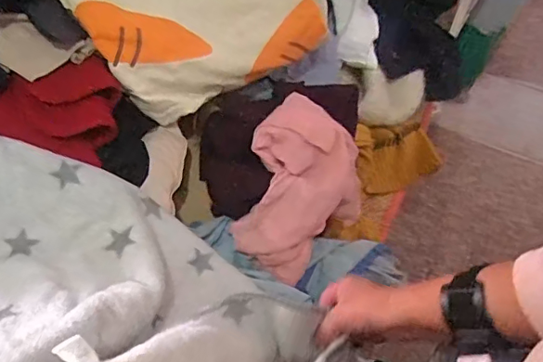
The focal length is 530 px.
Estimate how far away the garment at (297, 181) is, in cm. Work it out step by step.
Edges: (346, 129), (237, 251)
Actual size ≈ 24.8 cm
Size in pixels = √((346 − 237)² + (251 − 129)²) = 164 px
Depth = focal length × actual size / size in pixels = 530 × 24.8 / 164 = 80.1 cm
